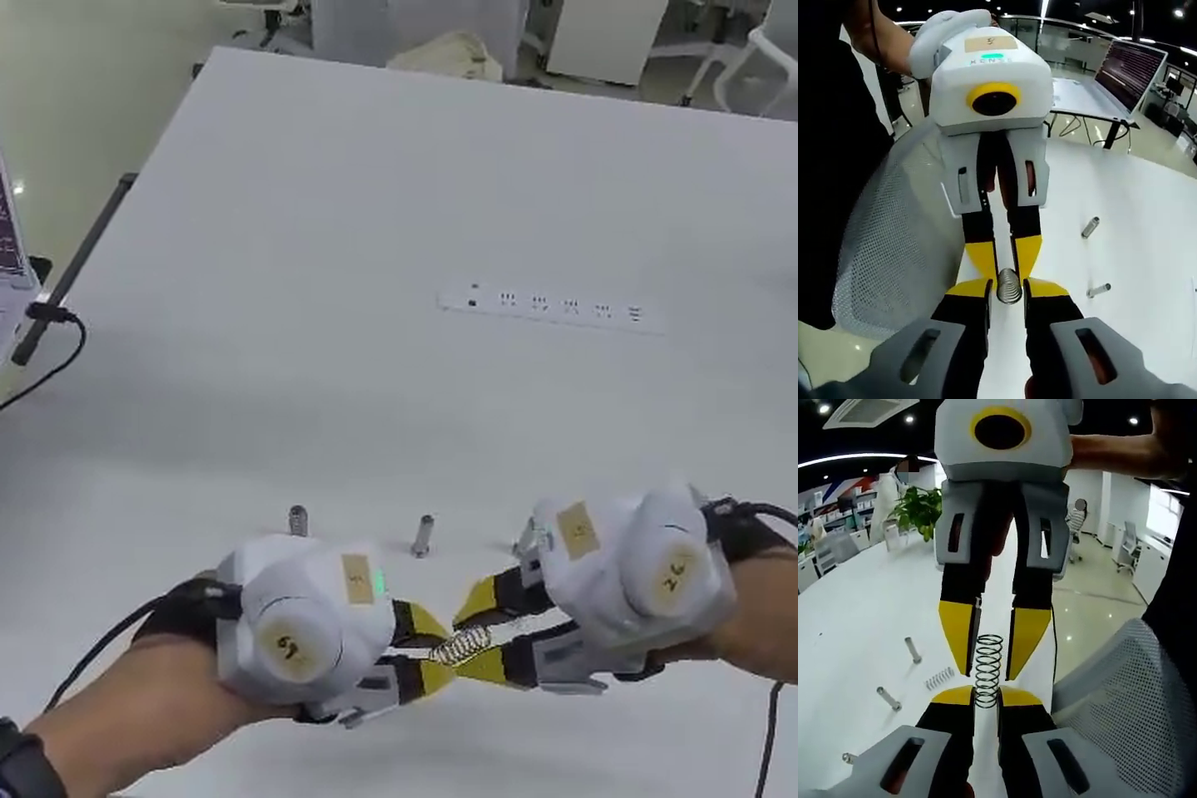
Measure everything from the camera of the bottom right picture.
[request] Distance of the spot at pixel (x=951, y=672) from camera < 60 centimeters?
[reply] yep
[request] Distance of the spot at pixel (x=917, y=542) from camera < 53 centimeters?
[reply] nope
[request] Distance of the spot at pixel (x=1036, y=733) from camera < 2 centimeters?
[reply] nope
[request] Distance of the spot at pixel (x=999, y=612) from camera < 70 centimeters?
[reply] yep
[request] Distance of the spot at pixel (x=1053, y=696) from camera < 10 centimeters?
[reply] nope
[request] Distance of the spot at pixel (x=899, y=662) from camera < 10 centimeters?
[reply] nope
